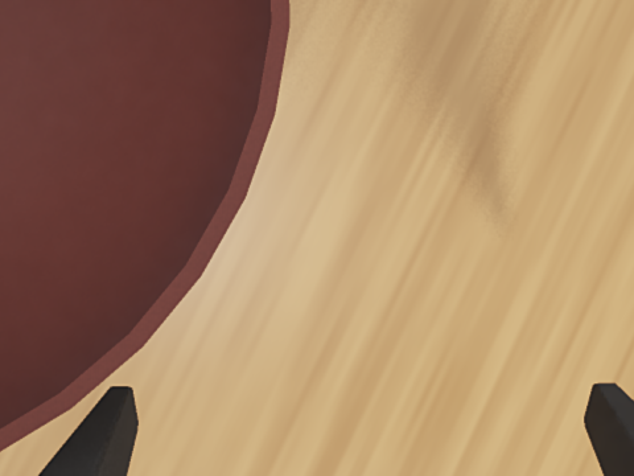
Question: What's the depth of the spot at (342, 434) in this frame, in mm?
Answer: 163 mm

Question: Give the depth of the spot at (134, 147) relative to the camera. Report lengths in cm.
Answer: 14.0 cm

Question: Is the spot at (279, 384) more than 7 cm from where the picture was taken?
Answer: yes

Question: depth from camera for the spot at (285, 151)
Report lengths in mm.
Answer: 160 mm

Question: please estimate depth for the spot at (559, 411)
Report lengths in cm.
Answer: 17.3 cm

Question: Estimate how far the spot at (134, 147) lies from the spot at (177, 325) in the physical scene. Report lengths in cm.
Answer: 4.1 cm

